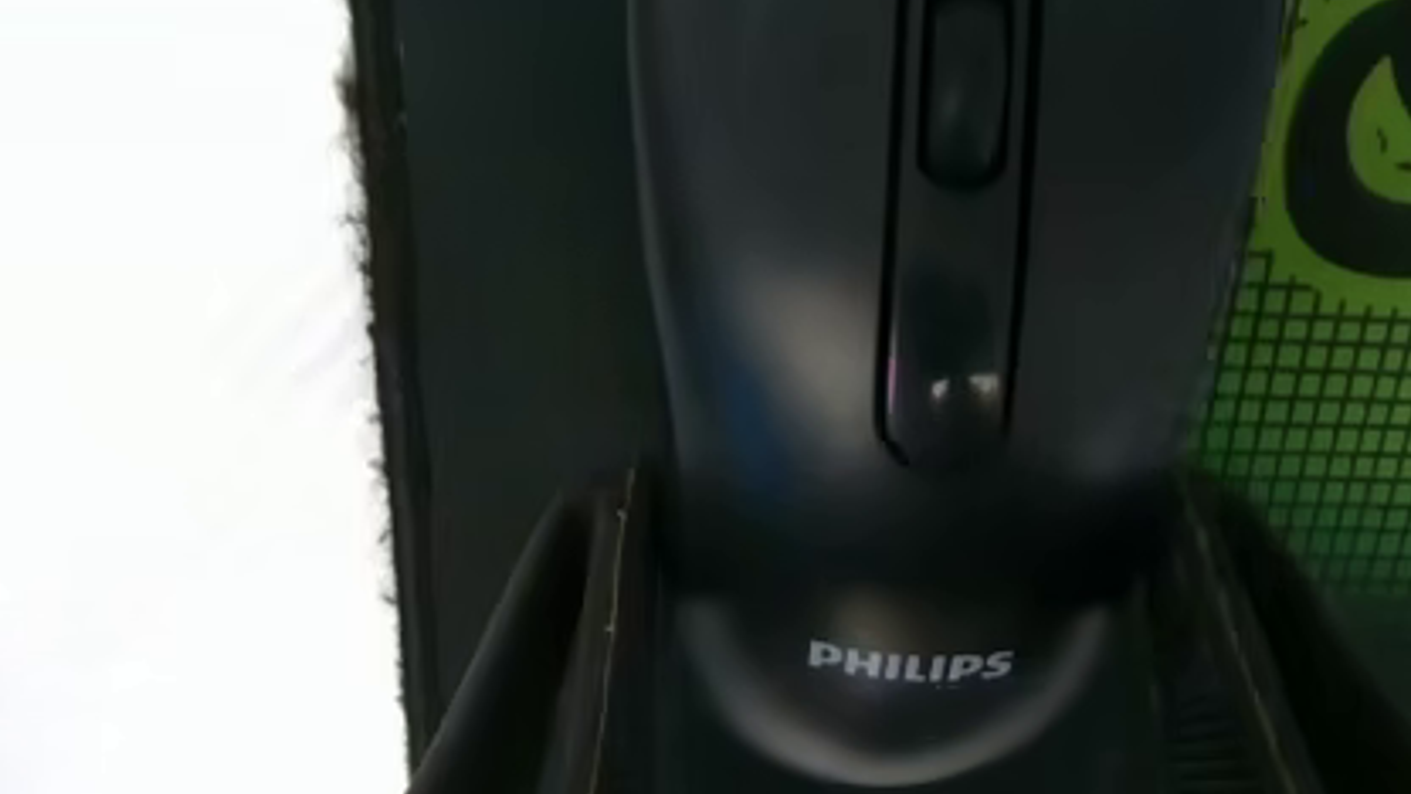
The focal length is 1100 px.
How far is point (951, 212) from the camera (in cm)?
8.9
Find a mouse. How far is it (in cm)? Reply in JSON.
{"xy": [951, 106], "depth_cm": 8.6}
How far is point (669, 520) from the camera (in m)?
0.12
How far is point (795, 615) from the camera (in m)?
0.11
